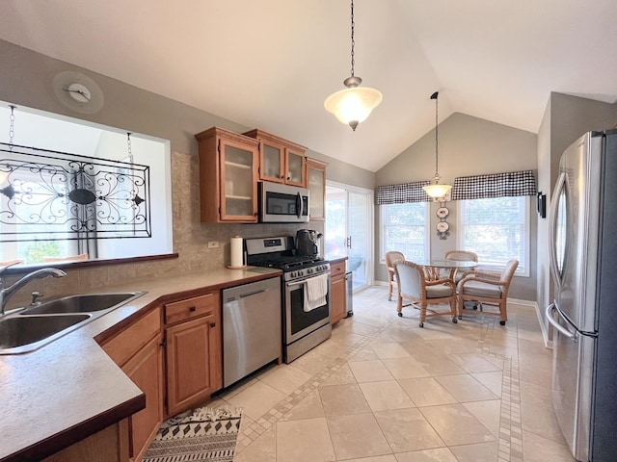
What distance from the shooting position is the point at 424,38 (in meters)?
2.90

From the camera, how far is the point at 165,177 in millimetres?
2521

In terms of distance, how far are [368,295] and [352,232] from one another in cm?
128

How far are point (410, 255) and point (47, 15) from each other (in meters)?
5.53

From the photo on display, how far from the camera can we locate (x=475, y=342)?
3160 millimetres

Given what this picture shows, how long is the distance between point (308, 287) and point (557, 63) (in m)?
3.02

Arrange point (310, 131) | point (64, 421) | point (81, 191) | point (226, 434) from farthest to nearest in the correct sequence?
point (310, 131), point (81, 191), point (226, 434), point (64, 421)

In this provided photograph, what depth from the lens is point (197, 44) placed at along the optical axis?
2.16 meters

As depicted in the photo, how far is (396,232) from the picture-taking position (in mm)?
5691

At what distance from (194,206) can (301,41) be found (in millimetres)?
1779

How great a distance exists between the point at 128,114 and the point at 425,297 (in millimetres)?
3737

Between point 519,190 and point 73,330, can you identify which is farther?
point 519,190

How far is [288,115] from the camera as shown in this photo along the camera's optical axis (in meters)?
3.28

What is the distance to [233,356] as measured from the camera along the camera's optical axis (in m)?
2.22

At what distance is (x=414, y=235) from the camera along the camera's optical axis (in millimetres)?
5484

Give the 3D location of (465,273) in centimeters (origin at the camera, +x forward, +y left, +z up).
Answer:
(443, -248, -68)

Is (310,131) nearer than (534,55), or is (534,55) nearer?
(534,55)

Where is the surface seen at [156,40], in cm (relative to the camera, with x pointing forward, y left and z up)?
(204, 110, 138)

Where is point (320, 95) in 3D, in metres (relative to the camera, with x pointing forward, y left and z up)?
(3.20, -0.14, 1.55)

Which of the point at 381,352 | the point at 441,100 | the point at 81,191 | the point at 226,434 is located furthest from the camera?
the point at 441,100

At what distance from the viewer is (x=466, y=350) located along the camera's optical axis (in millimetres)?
2951

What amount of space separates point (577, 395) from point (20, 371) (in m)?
2.50

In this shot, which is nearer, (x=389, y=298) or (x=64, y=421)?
(x=64, y=421)
